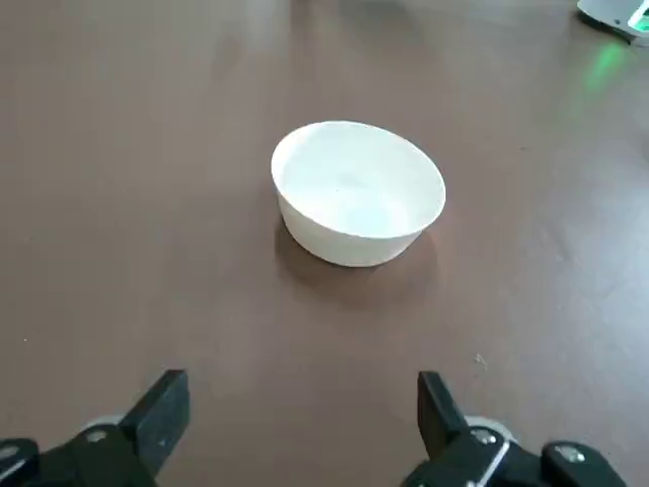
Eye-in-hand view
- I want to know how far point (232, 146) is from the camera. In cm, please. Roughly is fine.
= 34
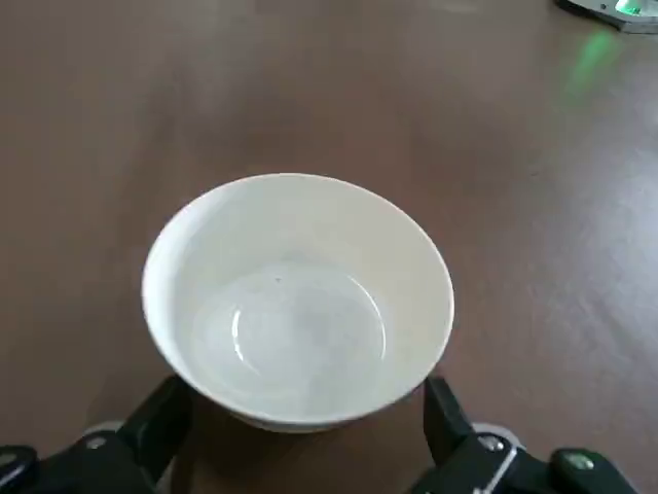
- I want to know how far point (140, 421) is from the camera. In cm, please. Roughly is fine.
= 11
